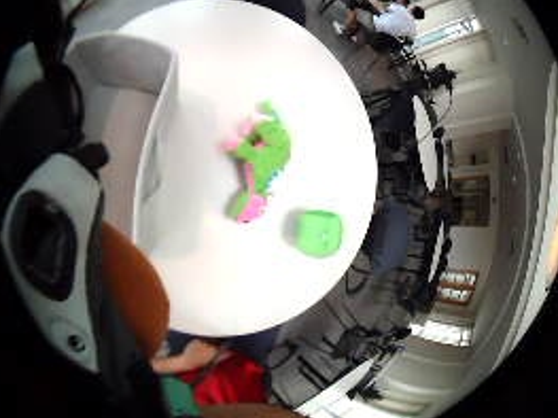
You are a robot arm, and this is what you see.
**I want to know how far pixel (189, 298) is from the camera. (Unit: meters) Number only.**
0.329

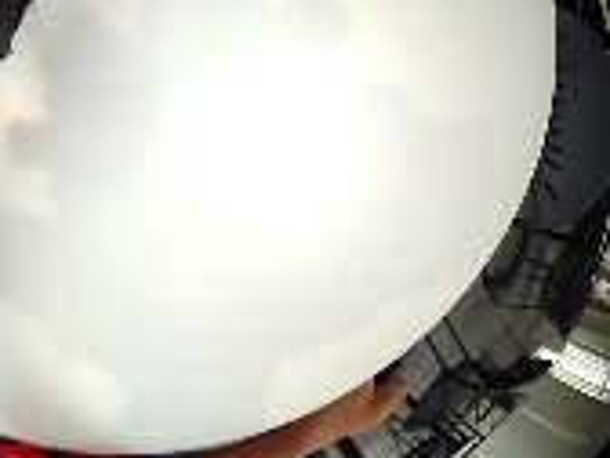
**I want to know how far pixel (324, 179) is from the camera. (Unit: meters) Number only.**
0.088

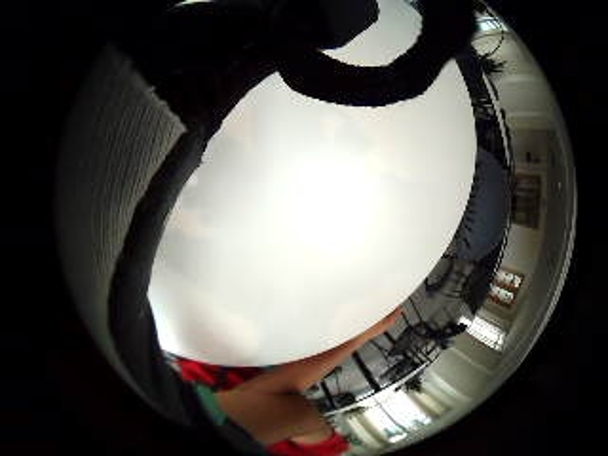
**I want to know how far pixel (211, 312) is from the camera. (Unit: meters) Number only.**
0.079

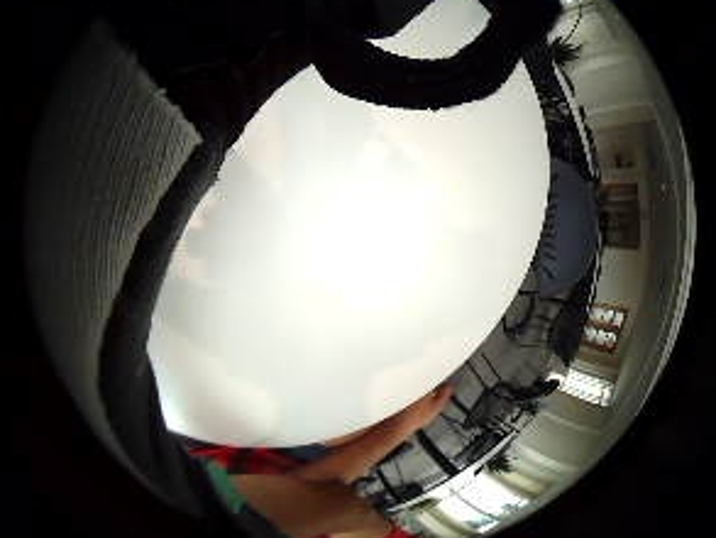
**I want to know how far pixel (511, 294) is from the camera. (Unit: meters) Number only.**
0.166

